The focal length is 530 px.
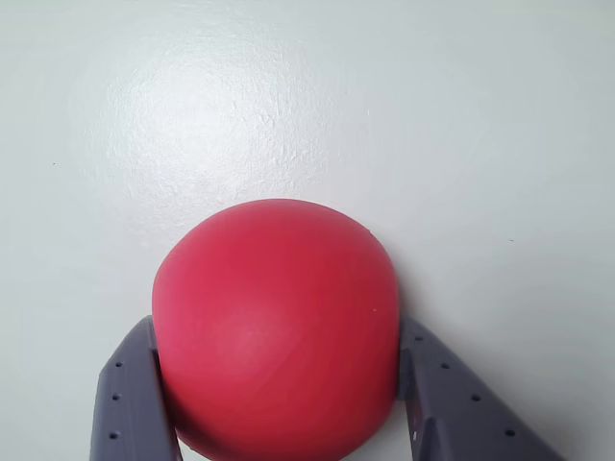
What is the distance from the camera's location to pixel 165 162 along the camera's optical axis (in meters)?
0.148

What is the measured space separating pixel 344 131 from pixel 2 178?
0.121m

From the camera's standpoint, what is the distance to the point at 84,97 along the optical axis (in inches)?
5.84

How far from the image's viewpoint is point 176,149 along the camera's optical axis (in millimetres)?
148

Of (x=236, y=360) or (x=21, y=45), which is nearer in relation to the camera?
(x=236, y=360)

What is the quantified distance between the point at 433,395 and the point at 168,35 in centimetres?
13.1

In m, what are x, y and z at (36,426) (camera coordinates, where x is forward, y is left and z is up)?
(0.144, 0.112, -0.072)

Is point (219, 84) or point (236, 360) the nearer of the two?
point (236, 360)

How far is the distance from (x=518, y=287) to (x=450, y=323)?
0.077 feet

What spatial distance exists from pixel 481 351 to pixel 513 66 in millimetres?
88

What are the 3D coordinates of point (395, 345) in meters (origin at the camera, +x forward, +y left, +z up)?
(0.119, -0.011, -0.027)

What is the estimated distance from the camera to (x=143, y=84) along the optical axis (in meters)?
0.149

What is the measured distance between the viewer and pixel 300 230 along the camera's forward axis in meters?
0.112

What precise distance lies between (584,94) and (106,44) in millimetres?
160

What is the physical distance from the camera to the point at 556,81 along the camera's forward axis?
152 millimetres

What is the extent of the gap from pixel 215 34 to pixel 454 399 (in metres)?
0.124

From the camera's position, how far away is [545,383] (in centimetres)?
14.8

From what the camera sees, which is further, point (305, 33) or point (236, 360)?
point (305, 33)

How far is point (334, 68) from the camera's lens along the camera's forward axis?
15.0 centimetres

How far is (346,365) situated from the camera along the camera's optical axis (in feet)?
0.341

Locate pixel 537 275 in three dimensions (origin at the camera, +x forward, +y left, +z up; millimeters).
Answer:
(149, -58, -14)
